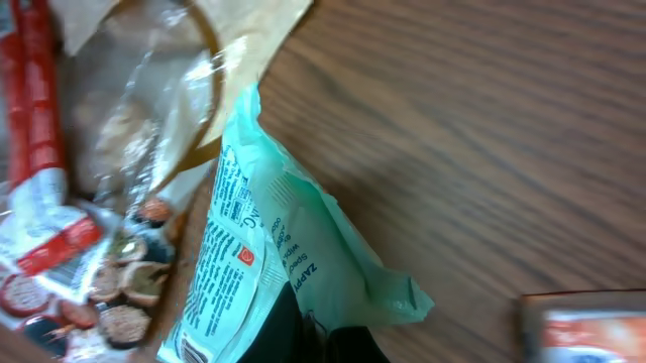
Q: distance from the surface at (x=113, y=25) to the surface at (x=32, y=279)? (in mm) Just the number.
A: 115
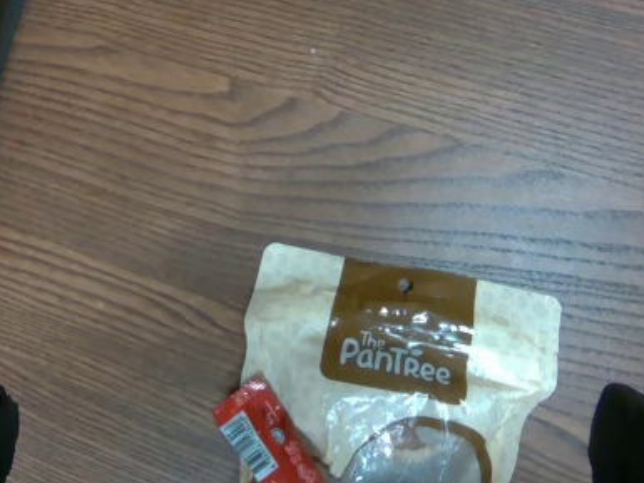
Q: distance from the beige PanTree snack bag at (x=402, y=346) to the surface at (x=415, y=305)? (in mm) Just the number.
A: 23
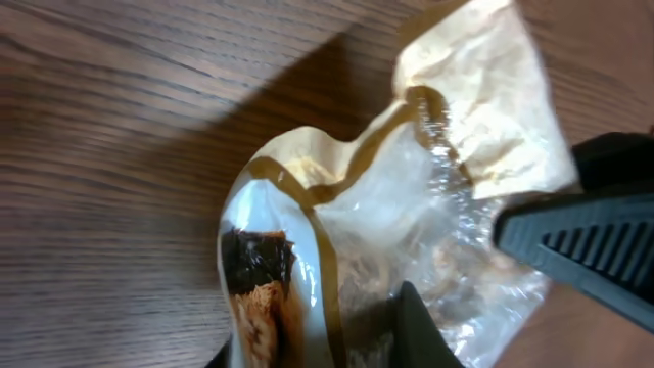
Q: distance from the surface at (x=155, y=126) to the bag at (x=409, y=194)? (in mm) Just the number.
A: 111
